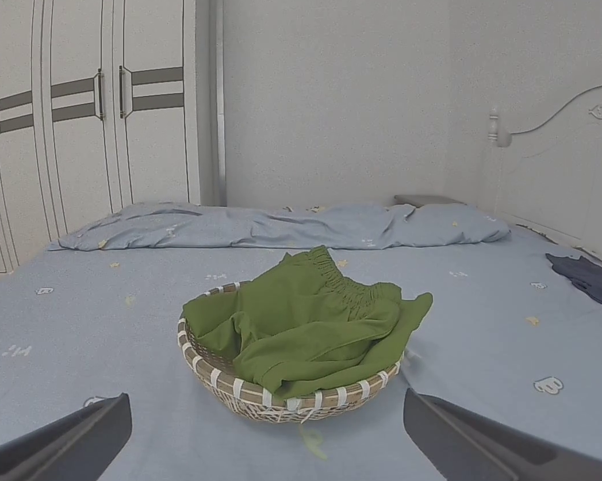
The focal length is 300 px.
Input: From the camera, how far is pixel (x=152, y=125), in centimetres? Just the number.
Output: 119.7
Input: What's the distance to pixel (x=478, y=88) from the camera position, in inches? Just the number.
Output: 61.3
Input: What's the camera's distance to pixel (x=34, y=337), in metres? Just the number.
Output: 0.376
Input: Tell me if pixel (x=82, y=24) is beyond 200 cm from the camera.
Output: no
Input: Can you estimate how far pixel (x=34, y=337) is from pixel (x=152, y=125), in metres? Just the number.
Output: 1.095
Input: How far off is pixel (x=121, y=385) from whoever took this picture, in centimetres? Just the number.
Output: 31.9
